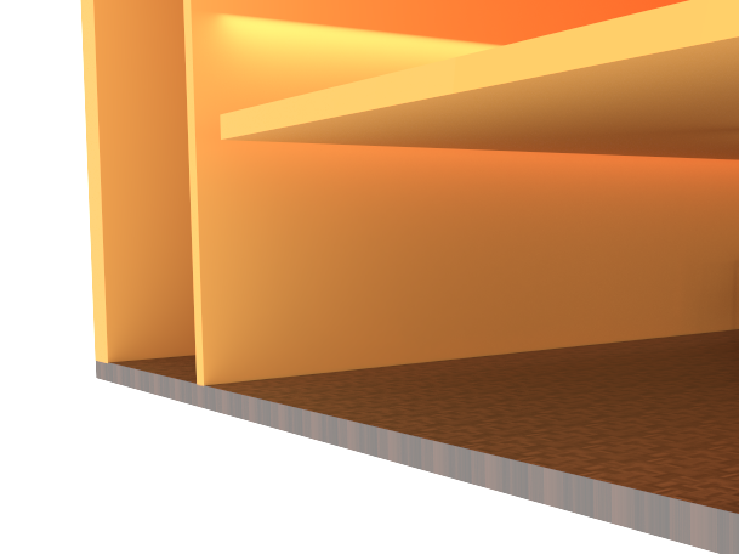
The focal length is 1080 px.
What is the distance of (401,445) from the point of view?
5678 mm

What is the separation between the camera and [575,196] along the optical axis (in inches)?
382

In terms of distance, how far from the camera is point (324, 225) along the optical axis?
27.3ft

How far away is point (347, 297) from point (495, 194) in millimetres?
1709

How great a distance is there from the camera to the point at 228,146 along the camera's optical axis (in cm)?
788

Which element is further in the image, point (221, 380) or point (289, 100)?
point (221, 380)

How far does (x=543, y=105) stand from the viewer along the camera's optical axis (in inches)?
224

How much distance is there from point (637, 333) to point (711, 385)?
3.17 m

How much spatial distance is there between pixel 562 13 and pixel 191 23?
3.55 meters

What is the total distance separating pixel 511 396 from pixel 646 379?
1.19 meters

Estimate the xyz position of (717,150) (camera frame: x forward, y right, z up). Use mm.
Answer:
(8988, 2956, 1079)

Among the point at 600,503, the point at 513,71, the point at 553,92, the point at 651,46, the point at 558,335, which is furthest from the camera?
the point at 558,335

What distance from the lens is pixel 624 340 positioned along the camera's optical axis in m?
10.1

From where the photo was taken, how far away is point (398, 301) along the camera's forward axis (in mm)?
8697

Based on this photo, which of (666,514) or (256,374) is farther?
(256,374)

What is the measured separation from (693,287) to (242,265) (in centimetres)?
494

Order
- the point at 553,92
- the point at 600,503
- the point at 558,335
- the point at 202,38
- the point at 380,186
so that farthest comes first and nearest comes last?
the point at 558,335 > the point at 380,186 > the point at 202,38 > the point at 553,92 > the point at 600,503

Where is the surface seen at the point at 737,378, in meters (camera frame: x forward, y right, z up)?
(7.33, 2.56, -0.71)

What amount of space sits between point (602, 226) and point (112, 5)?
477 centimetres

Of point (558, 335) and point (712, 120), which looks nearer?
point (712, 120)

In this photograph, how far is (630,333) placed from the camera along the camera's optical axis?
10129 millimetres

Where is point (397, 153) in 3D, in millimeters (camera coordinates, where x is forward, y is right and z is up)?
(8668, 226, 988)

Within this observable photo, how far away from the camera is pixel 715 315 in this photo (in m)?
10.8
